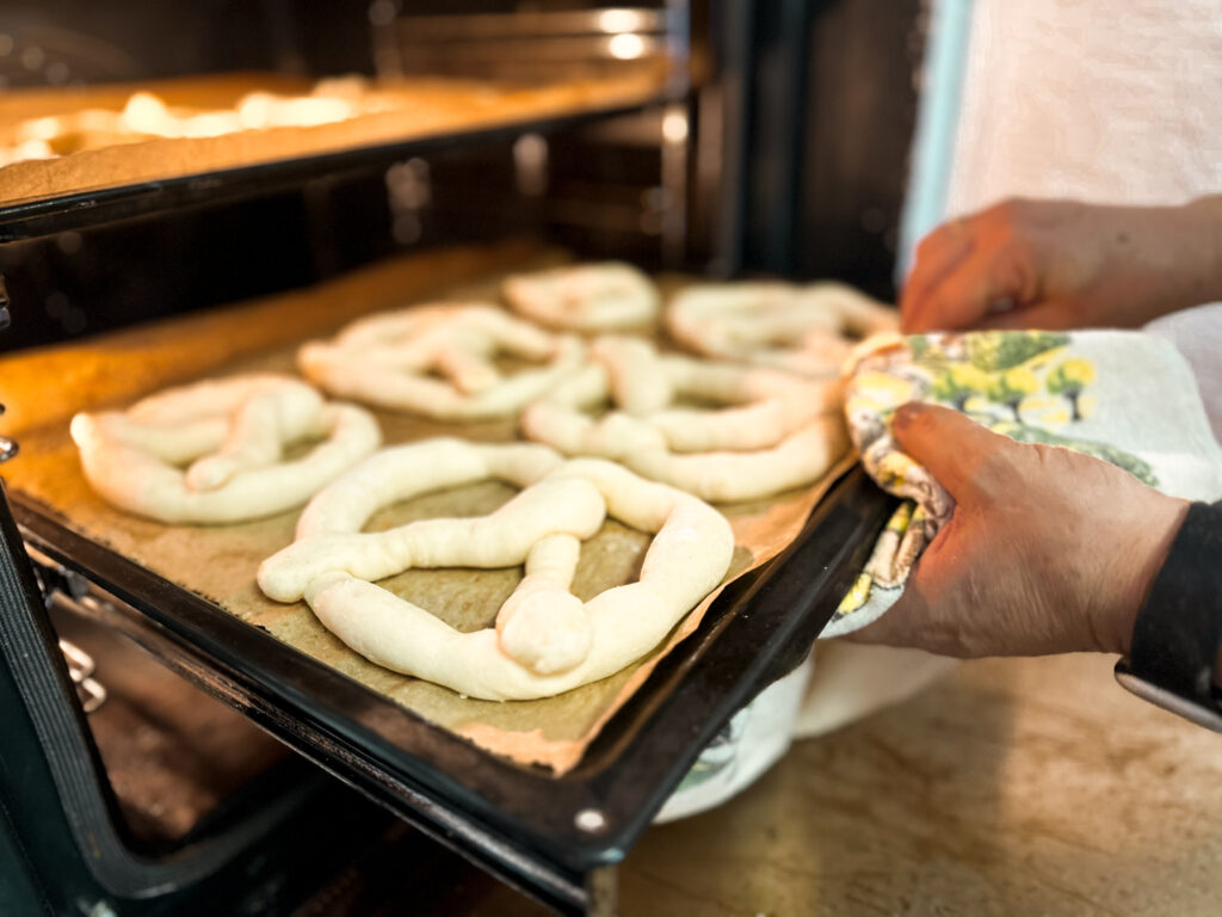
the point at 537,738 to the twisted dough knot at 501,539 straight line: 8.3 cm.
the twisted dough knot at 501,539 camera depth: 37.2 cm.
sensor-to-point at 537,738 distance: 30.6 cm.
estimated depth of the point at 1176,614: 31.7 cm.
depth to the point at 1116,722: 49.3 cm.
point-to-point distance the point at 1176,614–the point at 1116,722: 19.9 cm.
